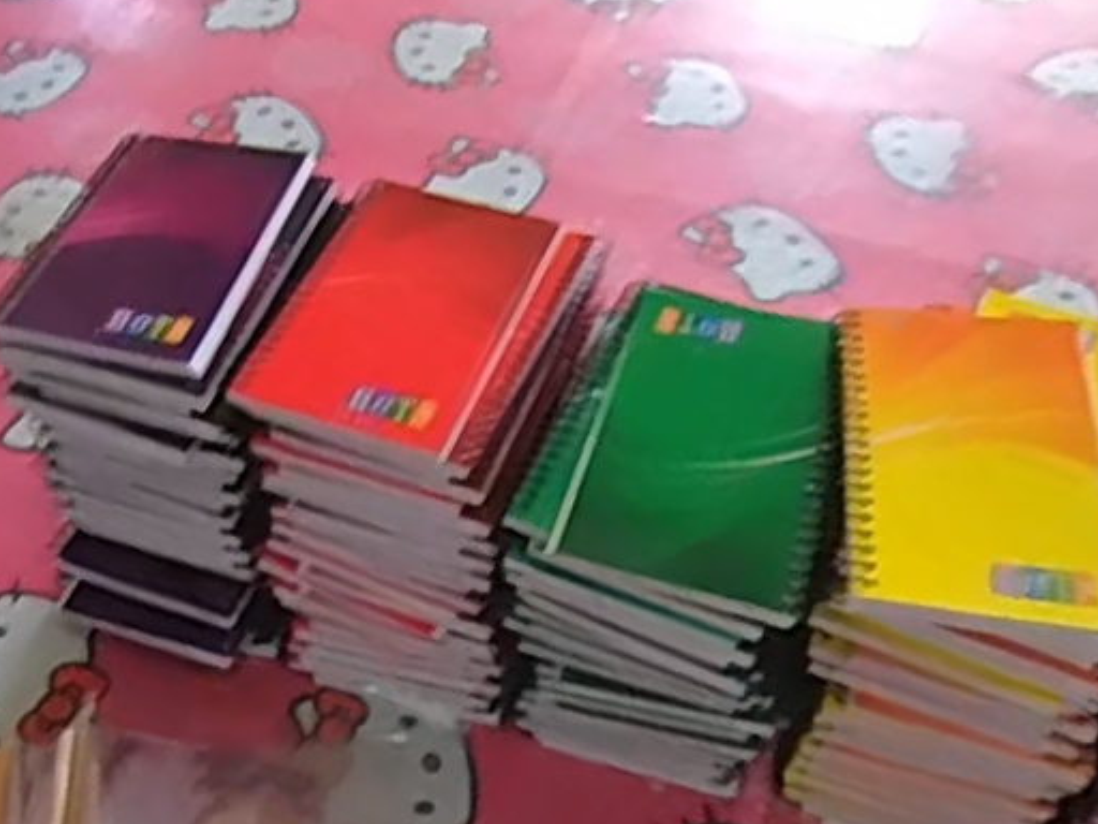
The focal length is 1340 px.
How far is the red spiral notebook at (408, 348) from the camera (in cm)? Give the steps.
Edge pixels: (475, 202), (341, 444)
Actual span ~ 10.3 cm
Span in the image = sqrt((475 - 341)**2 + (444 - 202)**2) = 277 px
Distance from the camera = focal length * actual span / span in the image = 1340 * 10.3 / 277 = 49.8 cm
